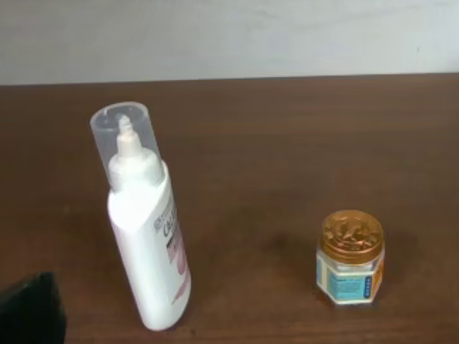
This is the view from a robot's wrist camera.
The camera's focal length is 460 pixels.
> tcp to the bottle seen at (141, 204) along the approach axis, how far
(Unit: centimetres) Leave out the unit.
12.7
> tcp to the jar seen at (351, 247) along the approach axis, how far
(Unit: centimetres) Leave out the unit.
14.9
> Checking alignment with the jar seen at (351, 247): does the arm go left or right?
right
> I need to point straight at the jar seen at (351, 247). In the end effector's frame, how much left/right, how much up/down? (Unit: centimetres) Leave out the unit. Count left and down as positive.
-3.6, +11.5
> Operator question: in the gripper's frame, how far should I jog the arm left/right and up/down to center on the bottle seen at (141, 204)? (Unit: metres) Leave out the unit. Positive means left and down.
+0.077, +0.068
